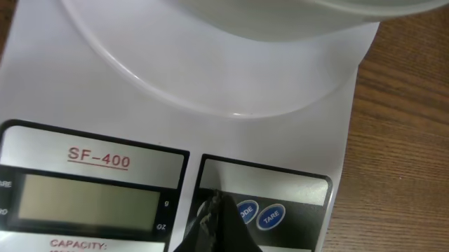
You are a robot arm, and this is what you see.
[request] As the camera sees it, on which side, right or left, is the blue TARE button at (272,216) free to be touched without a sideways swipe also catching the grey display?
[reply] right
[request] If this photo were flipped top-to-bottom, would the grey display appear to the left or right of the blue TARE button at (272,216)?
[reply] left
